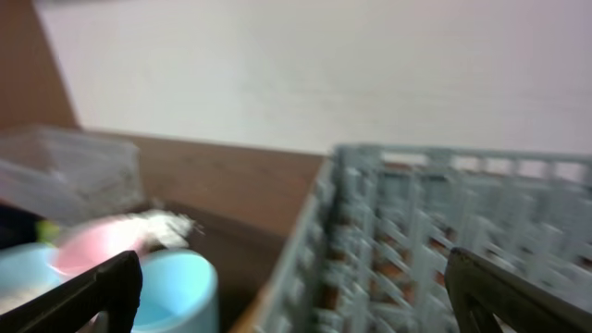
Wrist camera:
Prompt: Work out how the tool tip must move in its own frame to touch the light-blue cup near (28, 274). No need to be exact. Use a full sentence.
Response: It's 298 millimeters to the left, 179 millimeters down and 179 millimeters forward in the gripper's frame.

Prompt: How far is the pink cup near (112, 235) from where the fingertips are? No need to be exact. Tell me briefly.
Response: I estimate 293 millimeters.

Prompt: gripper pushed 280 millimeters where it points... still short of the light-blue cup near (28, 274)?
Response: No

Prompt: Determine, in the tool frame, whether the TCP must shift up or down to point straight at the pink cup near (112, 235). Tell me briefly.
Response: You'd move down.

